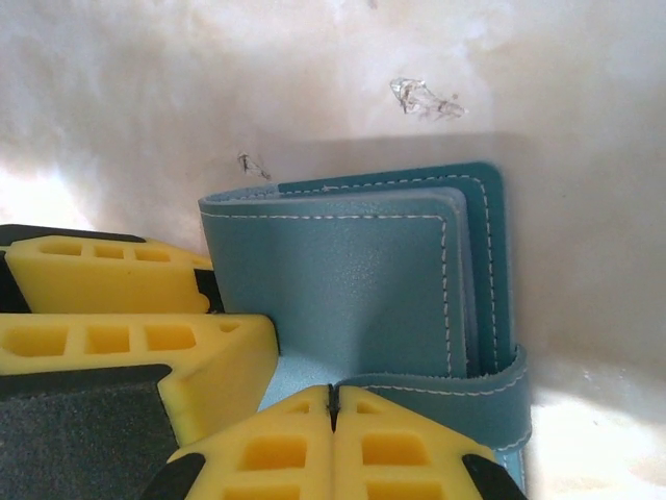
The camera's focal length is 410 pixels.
nearer of the holder at (333, 282) and the spot at (162, 156)	the holder at (333, 282)
the spot at (642, 297) depth from viewpoint	0.080 metres
camera range to the spot at (356, 124)	0.098 metres
the spot at (464, 260) observed depth	0.082 metres
depth reading for the spot at (47, 271)	0.105 metres
